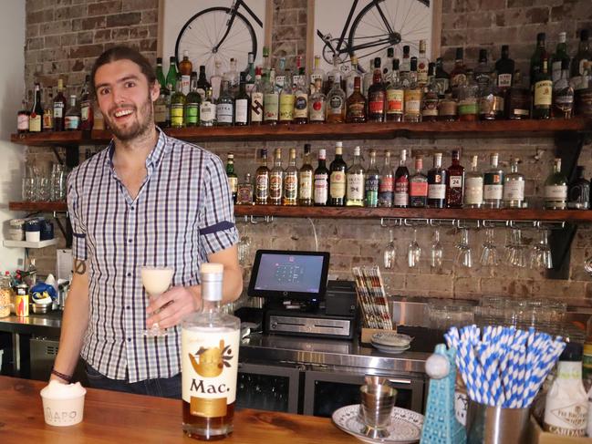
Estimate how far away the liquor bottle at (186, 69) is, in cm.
319.5
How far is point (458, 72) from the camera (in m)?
2.75
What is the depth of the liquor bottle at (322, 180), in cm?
280.5
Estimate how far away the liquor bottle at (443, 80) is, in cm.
279.3
